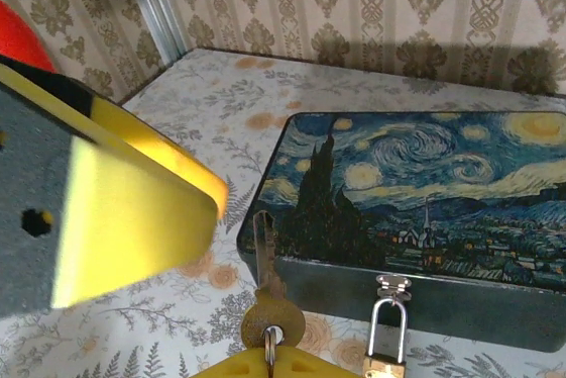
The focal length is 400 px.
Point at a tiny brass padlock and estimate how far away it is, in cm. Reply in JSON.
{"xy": [383, 370], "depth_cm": 28.3}
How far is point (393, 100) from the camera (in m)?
0.521
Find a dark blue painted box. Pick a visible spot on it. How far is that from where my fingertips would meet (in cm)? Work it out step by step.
Where the fingertips would meet: at (269, 369), depth ≈ 9.3 cm
Dark blue painted box: at (461, 203), depth ≈ 28.5 cm
Forward = object depth - fingertip depth = 28.5 - 9.3 = 19.2 cm
Right of the fingertips ≈ 14.2 cm
Down from the fingertips ≈ -4.7 cm
Distance = √(forward² + right² + down²) = √(19.2² + 14.2² + (-4.7)²) = 24.3 cm
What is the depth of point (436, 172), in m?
0.309
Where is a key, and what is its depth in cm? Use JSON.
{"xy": [271, 310], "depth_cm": 9.4}
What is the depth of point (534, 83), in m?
0.473
